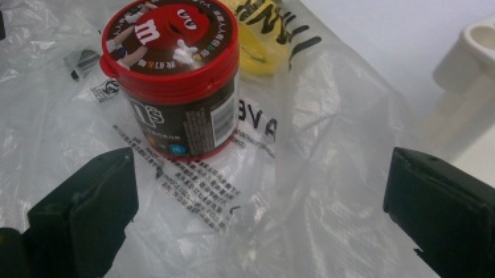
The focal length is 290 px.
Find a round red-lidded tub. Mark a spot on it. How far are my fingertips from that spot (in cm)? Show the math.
Where the fingertips would meet: at (257, 160), depth ≈ 11.2 cm
Round red-lidded tub: at (170, 58), depth ≈ 12.3 cm
Ahead = object depth − fingertip depth = 12.3 − 11.2 = 1.1 cm
Right of the fingertips ≈ -3.7 cm
Down from the fingertips ≈ -4.3 cm
Distance = √(ahead² + right² + down²) = √(1.1² + (-3.7)² + (-4.3)²) = 5.8 cm
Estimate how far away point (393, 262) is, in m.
0.088
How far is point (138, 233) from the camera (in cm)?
15.2
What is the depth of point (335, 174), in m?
0.113
